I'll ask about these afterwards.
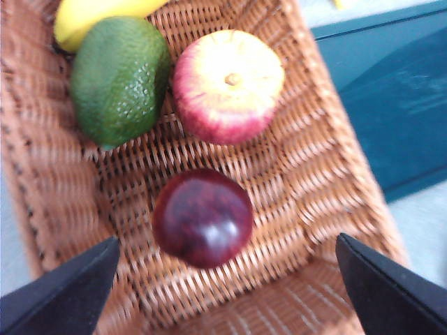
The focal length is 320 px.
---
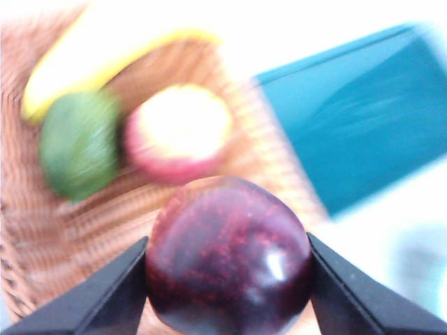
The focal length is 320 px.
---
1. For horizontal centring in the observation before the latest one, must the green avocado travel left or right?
Right
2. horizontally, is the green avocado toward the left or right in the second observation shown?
Left
